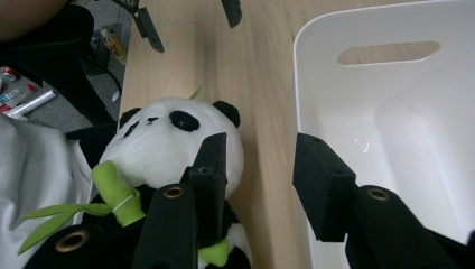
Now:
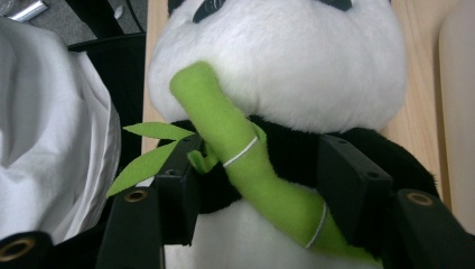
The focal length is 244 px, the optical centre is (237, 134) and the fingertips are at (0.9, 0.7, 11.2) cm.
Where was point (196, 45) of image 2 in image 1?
[115, 151]
